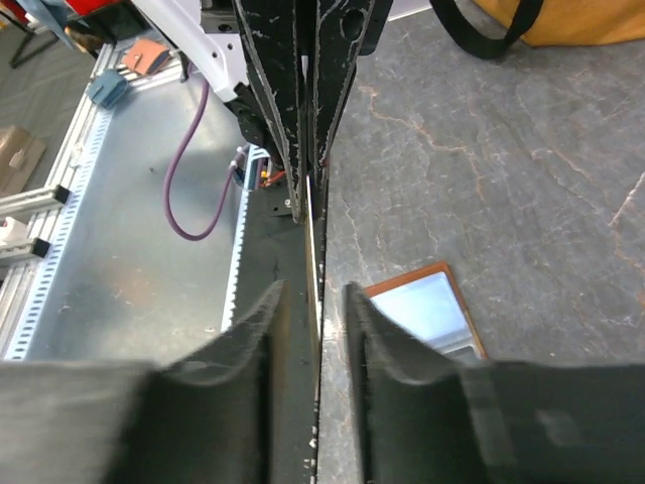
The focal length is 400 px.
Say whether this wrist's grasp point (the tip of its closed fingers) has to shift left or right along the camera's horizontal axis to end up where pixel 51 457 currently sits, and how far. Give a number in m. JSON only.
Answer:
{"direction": "left", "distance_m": 0.018}

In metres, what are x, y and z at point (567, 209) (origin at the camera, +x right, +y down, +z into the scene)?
(0.250, -0.035, 0.395)

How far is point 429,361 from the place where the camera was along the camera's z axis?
0.076m

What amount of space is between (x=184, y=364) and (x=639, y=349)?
390mm

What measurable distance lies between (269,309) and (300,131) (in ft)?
0.227

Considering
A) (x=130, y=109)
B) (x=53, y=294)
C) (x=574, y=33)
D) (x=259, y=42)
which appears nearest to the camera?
(x=259, y=42)

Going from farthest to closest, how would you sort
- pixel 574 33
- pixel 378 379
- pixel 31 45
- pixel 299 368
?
pixel 31 45, pixel 574 33, pixel 299 368, pixel 378 379

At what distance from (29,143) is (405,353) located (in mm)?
2906

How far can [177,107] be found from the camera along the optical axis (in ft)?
2.362

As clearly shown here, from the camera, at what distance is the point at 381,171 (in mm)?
498

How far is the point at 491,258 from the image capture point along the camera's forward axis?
0.402 metres

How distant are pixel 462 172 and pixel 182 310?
38.5 cm

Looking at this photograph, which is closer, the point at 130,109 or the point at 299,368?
the point at 299,368

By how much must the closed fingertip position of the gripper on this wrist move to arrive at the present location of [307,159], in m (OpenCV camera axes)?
(-0.003, -0.050, 0.005)

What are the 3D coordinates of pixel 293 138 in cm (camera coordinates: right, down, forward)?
(-1.0, -3.9, 14.7)

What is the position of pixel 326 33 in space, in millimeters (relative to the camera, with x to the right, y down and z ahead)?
(2, -67, 125)

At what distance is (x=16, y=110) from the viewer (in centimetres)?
286.7

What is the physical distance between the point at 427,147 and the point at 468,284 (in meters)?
0.185

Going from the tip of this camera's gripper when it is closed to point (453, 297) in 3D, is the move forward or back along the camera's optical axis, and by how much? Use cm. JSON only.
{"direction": "forward", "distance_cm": 24.1}

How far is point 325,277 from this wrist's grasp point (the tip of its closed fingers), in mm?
314

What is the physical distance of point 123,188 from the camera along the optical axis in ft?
2.197

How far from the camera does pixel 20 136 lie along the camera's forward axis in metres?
2.295

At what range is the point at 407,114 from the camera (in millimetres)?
522

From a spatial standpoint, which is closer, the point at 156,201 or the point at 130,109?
the point at 156,201

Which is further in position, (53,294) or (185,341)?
(53,294)

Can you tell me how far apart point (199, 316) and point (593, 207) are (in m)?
0.456

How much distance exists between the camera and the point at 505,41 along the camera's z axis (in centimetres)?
47.1
